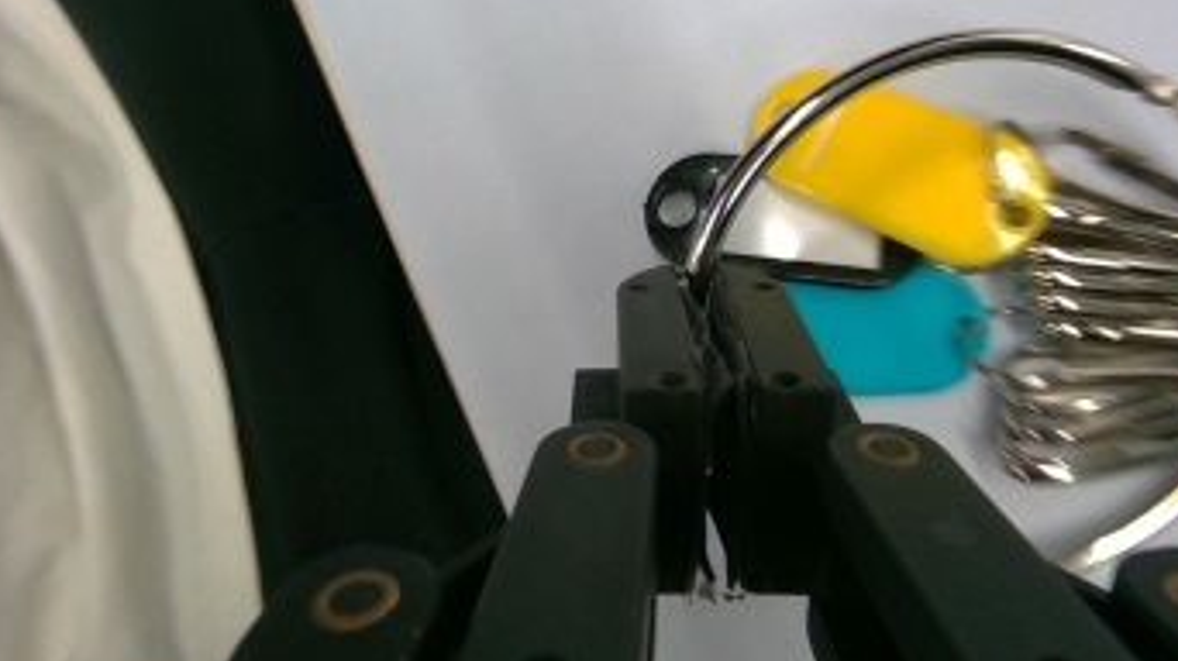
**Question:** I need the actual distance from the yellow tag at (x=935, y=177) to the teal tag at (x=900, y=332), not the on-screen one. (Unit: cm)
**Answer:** 2.6

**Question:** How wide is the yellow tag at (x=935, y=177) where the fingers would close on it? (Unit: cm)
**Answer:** 2.2

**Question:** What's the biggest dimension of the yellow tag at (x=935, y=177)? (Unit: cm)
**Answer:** 3.7

